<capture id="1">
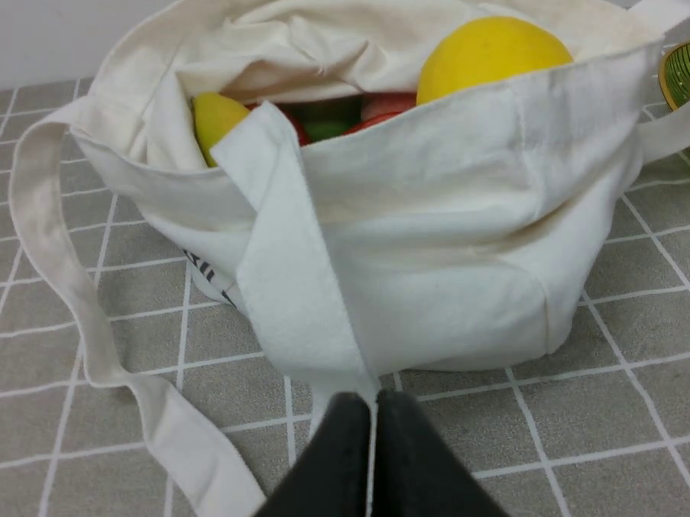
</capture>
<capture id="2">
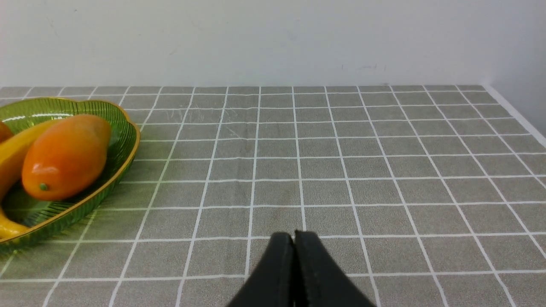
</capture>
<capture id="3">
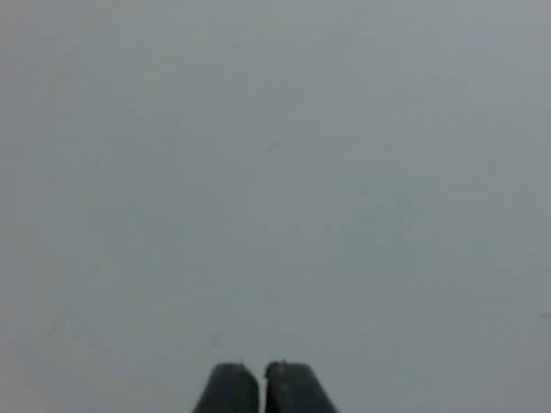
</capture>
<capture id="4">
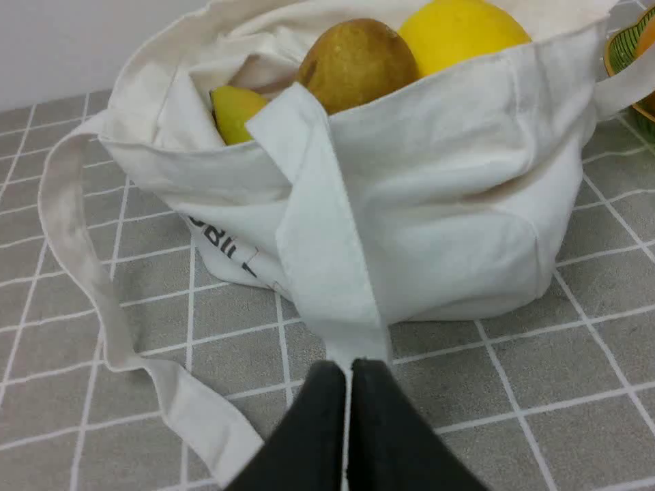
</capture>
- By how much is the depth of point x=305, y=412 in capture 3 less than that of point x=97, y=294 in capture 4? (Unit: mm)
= 203
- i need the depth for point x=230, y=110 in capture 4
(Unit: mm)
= 280
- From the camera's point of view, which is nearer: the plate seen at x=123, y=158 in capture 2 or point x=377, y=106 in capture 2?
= plate seen at x=123, y=158 in capture 2
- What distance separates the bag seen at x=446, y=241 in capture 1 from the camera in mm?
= 234
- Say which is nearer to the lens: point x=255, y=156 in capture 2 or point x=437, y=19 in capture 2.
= point x=255, y=156 in capture 2
